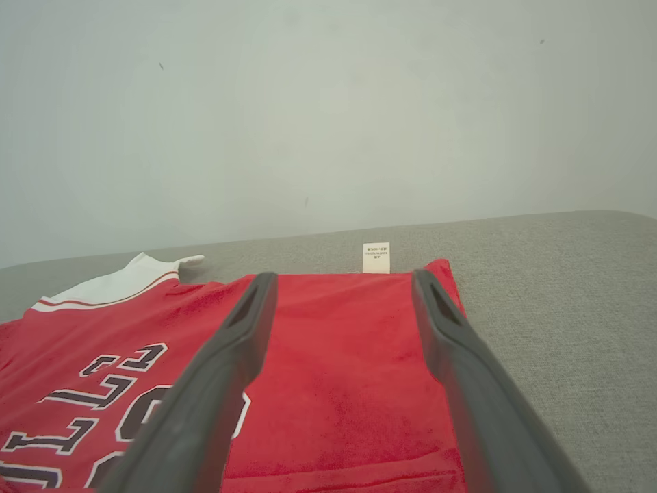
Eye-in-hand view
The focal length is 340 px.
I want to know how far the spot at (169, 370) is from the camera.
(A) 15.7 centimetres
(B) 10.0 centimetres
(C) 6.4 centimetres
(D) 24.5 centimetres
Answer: (D)
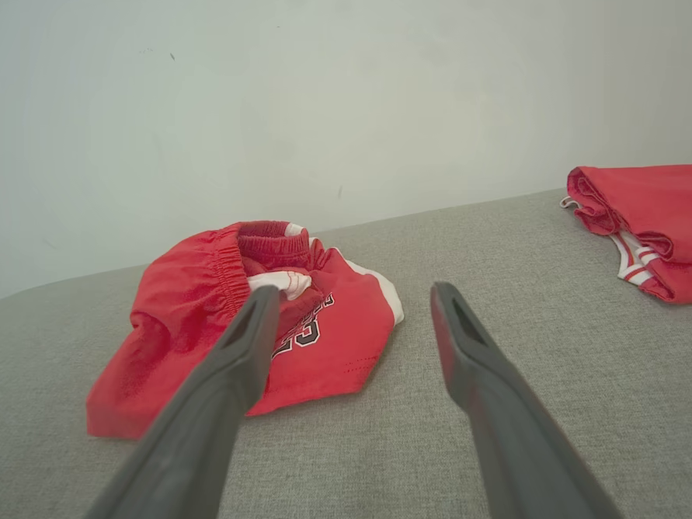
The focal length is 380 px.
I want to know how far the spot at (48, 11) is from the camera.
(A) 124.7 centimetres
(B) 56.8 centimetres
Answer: (B)
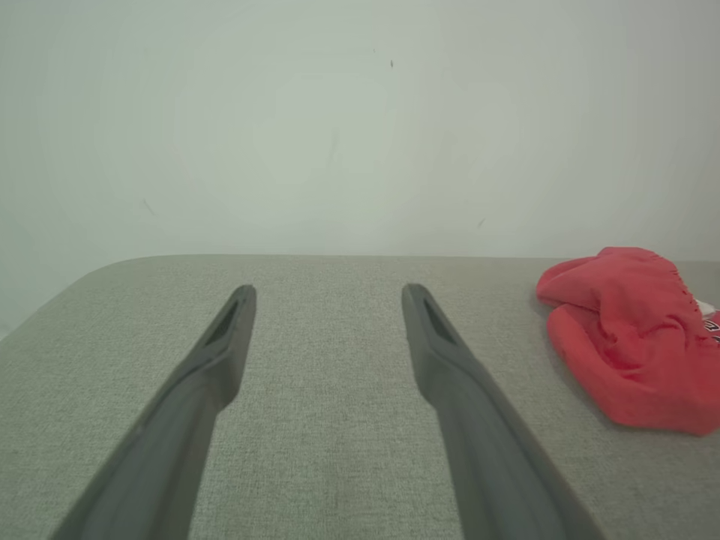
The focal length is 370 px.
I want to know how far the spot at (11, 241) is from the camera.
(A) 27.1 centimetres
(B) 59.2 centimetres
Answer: (B)
